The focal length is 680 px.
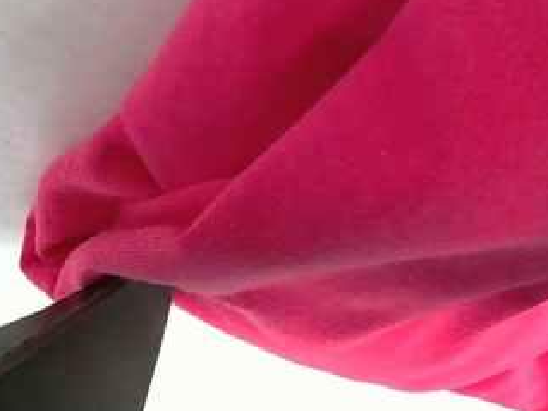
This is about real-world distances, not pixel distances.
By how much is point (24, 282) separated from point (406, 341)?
8.8cm

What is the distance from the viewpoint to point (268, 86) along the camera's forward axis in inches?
4.01

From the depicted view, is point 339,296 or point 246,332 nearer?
point 339,296

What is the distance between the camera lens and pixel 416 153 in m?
0.09

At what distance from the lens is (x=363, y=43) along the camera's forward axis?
0.310 feet

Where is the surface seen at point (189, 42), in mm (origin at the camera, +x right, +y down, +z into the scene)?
(-12, -24, 101)

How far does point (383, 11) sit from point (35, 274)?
90 millimetres

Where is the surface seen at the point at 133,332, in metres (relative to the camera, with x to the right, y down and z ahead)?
(-0.027, 0.024, 0.133)

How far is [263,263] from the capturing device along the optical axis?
10.4cm

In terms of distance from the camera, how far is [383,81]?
0.09 metres

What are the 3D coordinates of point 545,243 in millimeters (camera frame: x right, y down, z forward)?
(42, 6, 100)

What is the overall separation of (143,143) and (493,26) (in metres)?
0.06

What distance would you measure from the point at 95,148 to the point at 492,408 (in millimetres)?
273

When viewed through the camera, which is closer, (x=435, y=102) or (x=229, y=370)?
(x=435, y=102)

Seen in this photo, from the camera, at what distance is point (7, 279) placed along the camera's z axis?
160 millimetres

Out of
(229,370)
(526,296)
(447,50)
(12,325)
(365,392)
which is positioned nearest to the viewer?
(447,50)

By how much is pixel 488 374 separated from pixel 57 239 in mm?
114

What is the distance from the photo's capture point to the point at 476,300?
0.434 feet

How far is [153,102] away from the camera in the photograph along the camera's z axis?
0.354 ft

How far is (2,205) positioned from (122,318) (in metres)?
0.04

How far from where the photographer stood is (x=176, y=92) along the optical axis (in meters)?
0.10

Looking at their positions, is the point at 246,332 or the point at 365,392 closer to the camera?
the point at 246,332

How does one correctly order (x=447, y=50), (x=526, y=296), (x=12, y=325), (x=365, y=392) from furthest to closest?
1. (x=365, y=392)
2. (x=526, y=296)
3. (x=12, y=325)
4. (x=447, y=50)
